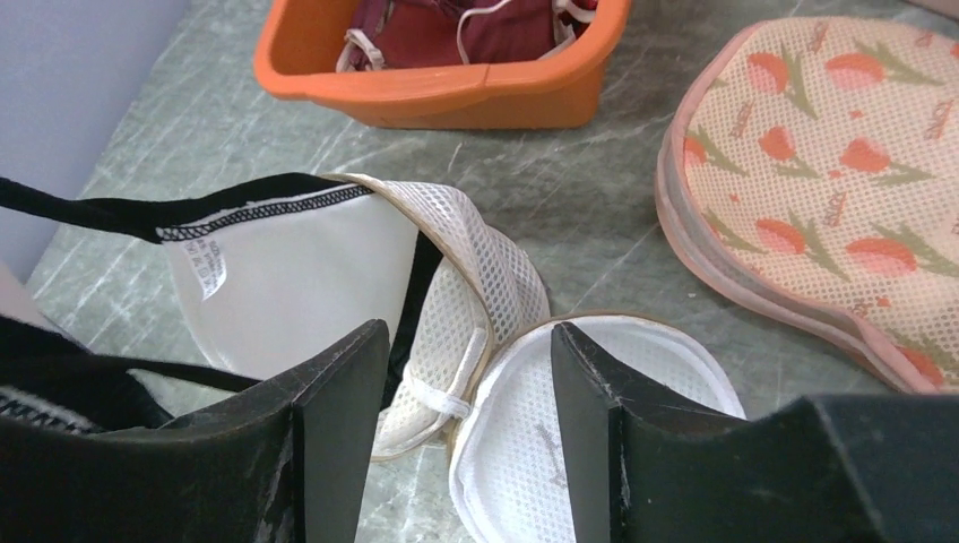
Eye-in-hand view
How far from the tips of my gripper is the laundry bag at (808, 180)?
9.6 inches

